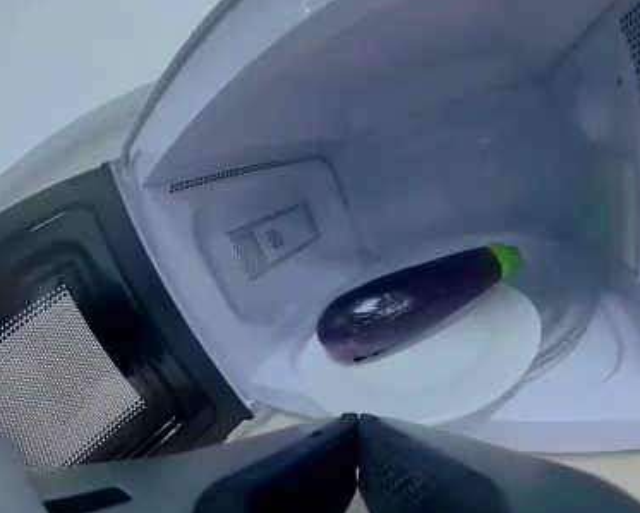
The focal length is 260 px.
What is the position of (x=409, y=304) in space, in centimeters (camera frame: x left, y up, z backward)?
(-5.7, -3.0, -15.7)

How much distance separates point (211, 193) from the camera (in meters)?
0.218

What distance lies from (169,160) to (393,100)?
23.7 centimetres

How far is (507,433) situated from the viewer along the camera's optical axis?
9.2 cm

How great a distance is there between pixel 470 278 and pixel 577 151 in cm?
21.0

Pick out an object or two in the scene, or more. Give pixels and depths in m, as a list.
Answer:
- plate (483, 362): 0.126 m
- eggplant (405, 307): 0.157 m

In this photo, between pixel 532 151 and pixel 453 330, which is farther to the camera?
pixel 532 151

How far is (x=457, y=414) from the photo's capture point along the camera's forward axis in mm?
105

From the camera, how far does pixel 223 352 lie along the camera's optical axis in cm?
20.3

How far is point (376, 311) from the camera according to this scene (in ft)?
0.527

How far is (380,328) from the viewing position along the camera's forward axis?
0.525 feet

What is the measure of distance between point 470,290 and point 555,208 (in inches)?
7.48

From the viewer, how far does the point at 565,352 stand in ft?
0.329

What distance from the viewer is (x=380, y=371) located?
0.162m

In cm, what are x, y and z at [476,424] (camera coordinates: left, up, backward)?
(-8.0, -8.7, -10.2)

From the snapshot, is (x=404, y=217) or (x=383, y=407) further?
(x=404, y=217)

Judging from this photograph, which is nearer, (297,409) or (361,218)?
(297,409)

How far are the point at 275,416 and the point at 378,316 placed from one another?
5.79 inches
